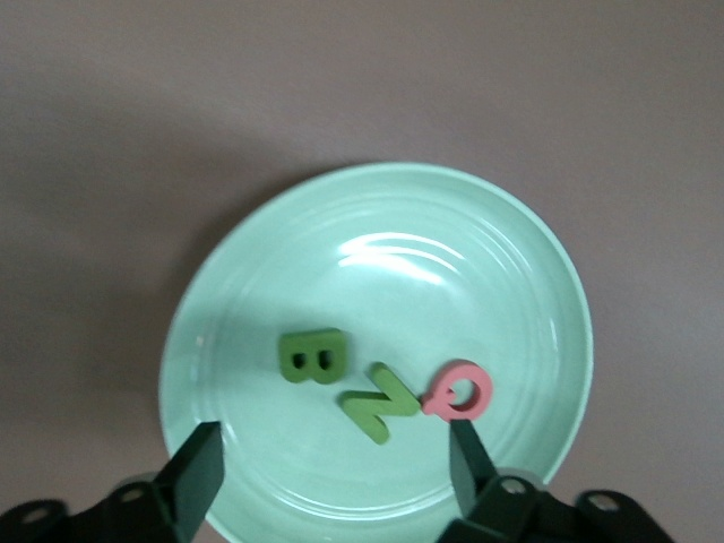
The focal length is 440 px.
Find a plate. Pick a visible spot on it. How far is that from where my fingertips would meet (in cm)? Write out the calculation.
Where the fingertips would meet: at (335, 432), depth: about 16.4 cm
Plate: at (419, 259), depth: about 20.4 cm
Forward = object depth - fingertip depth = 20.4 - 16.4 = 4.0 cm
Right of the fingertips: about 3.6 cm
Down from the fingertips: about -6.6 cm
Total distance = sqrt(forward^2 + right^2 + down^2) = sqrt(4.0^2 + 3.6^2 + (-6.6)^2) = 8.5 cm
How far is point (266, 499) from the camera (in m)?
0.20
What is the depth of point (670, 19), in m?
0.22
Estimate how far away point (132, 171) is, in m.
0.18
